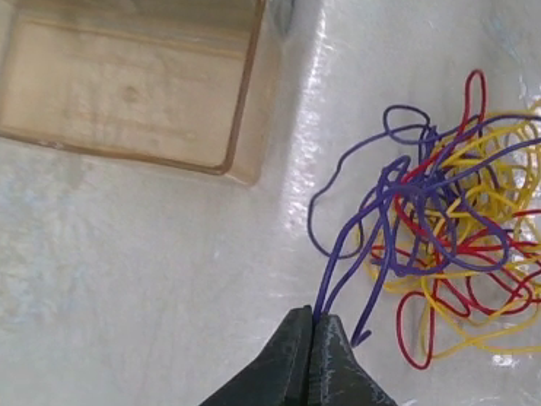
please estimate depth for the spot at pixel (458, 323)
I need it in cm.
That's 27.3 centimeters.

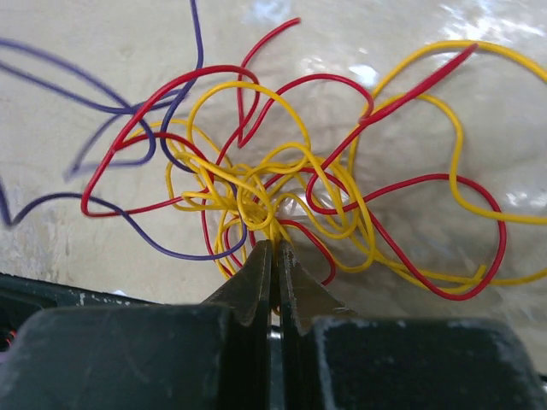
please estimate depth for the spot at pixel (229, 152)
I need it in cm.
That's 15.4 centimeters.

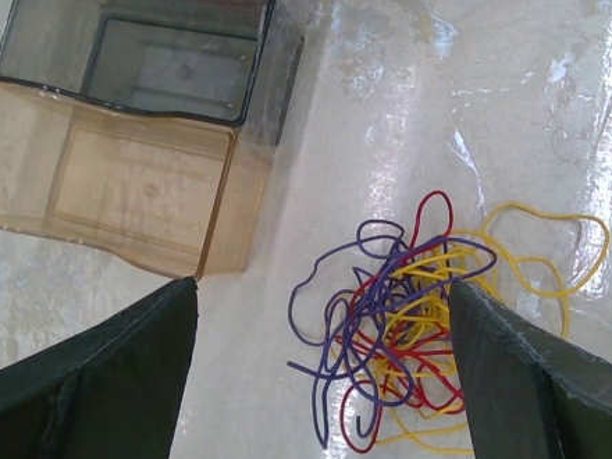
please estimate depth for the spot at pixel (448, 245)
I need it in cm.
That's 30.0 centimeters.

